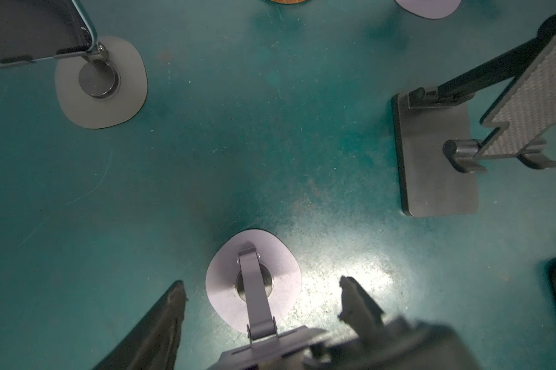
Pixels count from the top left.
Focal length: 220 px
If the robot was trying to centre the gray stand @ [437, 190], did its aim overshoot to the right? no
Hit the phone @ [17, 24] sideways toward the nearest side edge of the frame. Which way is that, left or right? left
